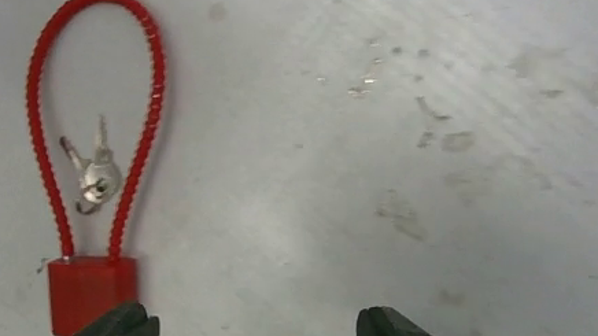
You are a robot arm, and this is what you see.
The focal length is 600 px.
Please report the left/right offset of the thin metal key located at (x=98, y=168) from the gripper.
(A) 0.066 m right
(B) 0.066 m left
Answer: (B)
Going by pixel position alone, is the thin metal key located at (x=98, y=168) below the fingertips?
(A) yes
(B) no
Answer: (B)
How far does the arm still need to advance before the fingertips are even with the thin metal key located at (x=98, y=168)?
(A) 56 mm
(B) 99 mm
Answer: (B)
